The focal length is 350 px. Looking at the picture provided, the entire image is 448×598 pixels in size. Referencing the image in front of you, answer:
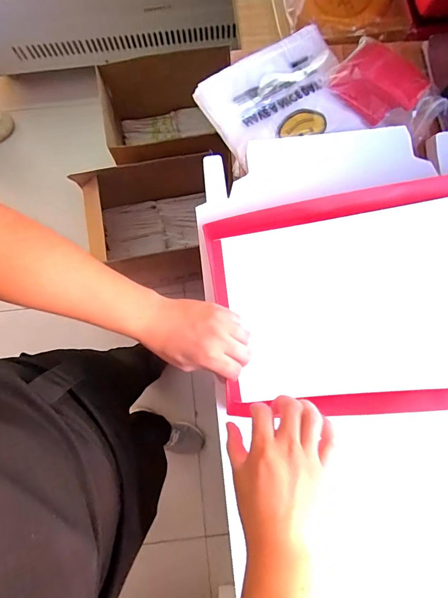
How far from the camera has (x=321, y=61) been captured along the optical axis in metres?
0.49

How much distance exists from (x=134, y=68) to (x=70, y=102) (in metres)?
0.45

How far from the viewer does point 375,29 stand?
503mm

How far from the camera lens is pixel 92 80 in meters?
1.30

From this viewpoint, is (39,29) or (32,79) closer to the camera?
(39,29)

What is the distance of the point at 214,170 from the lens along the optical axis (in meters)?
0.45

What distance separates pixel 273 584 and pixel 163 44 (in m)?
1.49

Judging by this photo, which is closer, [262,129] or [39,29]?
[262,129]

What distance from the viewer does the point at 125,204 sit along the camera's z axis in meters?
1.19

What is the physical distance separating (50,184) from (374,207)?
4.740 ft

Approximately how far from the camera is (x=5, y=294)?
29.0 centimetres

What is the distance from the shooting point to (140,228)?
118.9 cm

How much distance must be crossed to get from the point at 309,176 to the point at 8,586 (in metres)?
0.46

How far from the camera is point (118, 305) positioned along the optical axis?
34.0 cm

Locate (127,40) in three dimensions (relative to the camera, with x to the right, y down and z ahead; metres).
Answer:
(-0.333, -0.894, 1.195)

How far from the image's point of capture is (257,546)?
280 mm

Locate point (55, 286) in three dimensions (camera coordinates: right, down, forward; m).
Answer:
(-0.142, -0.010, 0.297)

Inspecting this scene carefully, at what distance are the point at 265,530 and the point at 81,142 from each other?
4.875 ft

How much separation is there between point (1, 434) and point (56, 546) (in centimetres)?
8.8

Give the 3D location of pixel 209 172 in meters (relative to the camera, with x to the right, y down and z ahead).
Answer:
(-0.019, -0.162, 0.445)

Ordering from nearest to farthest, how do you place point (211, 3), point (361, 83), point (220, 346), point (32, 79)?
point (220, 346)
point (361, 83)
point (211, 3)
point (32, 79)

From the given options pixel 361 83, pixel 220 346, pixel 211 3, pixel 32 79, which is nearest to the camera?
pixel 220 346

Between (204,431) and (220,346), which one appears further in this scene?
(204,431)
